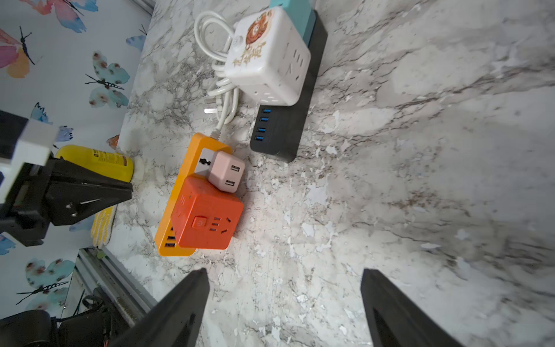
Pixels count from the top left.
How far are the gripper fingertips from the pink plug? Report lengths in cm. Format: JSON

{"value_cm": 16.2}

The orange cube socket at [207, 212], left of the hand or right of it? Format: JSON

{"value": "left"}

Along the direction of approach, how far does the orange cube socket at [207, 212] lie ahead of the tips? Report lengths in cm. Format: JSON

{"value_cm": 10.9}

